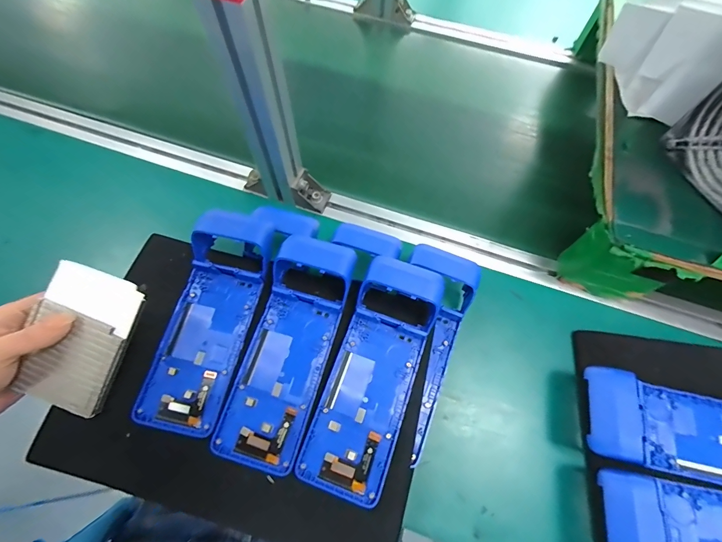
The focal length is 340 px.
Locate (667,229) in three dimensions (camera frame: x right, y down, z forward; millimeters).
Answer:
(309, -41, 343)

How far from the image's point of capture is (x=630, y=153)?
38.5cm

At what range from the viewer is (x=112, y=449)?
323mm

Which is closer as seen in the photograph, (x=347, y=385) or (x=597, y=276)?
(x=347, y=385)

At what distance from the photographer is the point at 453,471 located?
0.351 m

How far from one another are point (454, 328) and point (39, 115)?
711 mm

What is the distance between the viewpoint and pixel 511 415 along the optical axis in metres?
0.376

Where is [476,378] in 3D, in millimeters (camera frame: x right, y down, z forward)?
(134, 124, 392)

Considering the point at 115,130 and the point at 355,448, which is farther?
the point at 115,130

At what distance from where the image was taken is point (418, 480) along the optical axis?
0.348 m

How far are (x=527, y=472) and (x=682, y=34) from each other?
476 millimetres

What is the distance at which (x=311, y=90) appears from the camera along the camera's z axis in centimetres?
95.0

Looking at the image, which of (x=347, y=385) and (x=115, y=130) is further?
(x=115, y=130)

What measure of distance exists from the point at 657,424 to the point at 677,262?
6.64 inches

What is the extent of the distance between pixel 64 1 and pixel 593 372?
4.514ft

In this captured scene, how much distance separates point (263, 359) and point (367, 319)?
4.55 inches

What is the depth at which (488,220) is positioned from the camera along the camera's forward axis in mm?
673

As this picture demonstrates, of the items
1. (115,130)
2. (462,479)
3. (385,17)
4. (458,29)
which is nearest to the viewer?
(462,479)

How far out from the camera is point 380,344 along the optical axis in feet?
1.180

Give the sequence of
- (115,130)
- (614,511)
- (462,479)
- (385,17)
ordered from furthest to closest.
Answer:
(385,17) > (115,130) > (462,479) > (614,511)

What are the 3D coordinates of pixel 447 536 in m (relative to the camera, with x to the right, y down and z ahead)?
(0.084, 0.257, 0.330)

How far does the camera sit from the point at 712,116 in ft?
1.092

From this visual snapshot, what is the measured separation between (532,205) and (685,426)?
415 mm
